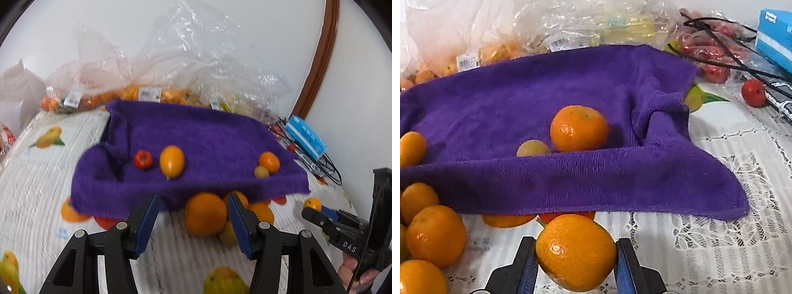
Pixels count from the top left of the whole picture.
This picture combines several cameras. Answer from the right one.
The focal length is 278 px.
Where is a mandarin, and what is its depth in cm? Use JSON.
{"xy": [575, 251], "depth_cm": 10.1}
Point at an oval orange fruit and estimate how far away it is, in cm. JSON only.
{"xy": [410, 149], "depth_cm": 23.3}
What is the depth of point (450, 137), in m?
0.273
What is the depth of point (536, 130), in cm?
24.7
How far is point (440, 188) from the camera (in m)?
0.183
